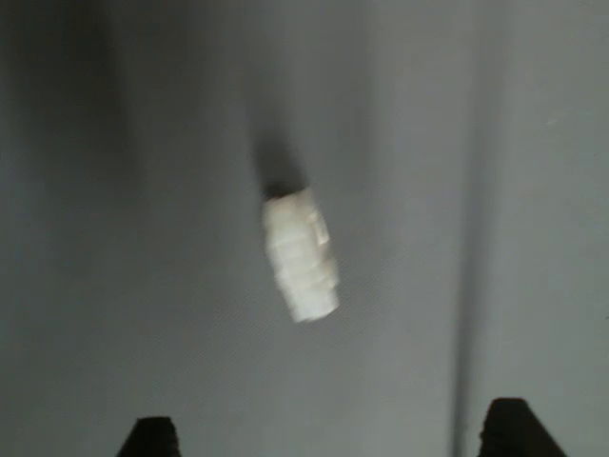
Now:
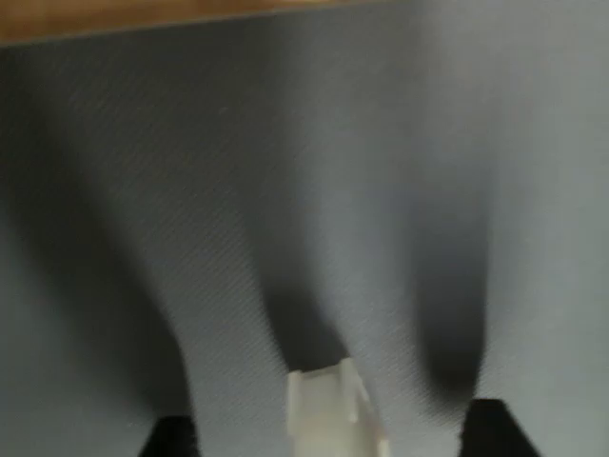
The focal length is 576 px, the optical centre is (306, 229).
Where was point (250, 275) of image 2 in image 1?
[242, 137]
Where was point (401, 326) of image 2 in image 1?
[341, 180]
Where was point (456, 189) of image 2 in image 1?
[372, 76]
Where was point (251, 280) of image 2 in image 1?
[242, 141]
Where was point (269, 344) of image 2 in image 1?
[253, 193]
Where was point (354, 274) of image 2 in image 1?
[310, 138]
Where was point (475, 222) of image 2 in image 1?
[385, 101]
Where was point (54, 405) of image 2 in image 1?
[99, 241]
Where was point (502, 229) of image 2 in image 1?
[403, 107]
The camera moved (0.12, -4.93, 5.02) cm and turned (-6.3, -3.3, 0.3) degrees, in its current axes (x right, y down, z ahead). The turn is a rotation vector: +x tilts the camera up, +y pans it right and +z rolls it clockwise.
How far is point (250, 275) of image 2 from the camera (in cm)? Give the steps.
Match in image 1: (242, 137)
Lens distortion: small
With the camera's turn undone = (242, 137) rotated by (6.3, 3.3, -0.3) degrees = (274, 71)
Parallax in y = 71 - 275 = -204 px
Pixels from centre = 71 - 229 = -158 px
Depth = (focal length * move down - pixels from centre * move ahead) / parallax = (576 * (-4.93) - (-158) * 5.02) / (-204) = (-2839.68 - (-793.16)) / (-204) = -2046.52 / (-204) = 10.0 cm
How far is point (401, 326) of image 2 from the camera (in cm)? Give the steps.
Match in image 1: (341, 180)
Lens distortion: small
With the camera's turn undone = (341, 180) rotated by (6.3, 3.3, -0.3) degrees = (375, 115)
Parallax in y = 115 - 326 = -211 px
Pixels from centre = 115 - 229 = -114 px
Depth = (focal length * move down - pixels from centre * move ahead) / parallax = (576 * (-4.93) - (-114) * 5.02) / (-211) = (-2839.68 - (-572.28)) / (-211) = -2267.4 / (-211) = 10.7 cm
